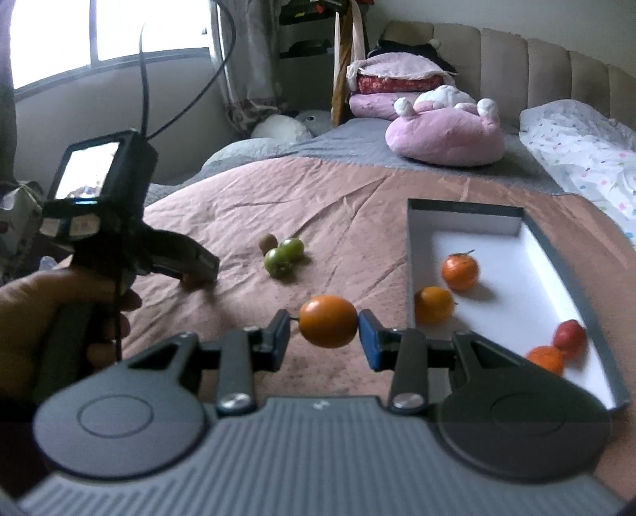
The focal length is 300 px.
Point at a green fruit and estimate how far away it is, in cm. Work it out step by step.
Position in the image: (292, 248)
Endpoints: (285, 239), (300, 259)
Size in the image = sqrt((300 - 285)^2 + (259 - 239)^2) = 25 px
Real size ≈ 3.0 cm
Distance from the camera = focal length * real size / size in the image = 300 * 3.0 / 25 = 36.0 cm
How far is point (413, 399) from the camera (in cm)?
5.6
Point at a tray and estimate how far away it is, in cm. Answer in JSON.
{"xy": [526, 291], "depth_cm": 26.6}
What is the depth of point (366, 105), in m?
1.242
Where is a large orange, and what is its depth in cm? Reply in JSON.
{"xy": [328, 319], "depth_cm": 13.5}
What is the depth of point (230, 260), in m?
0.355
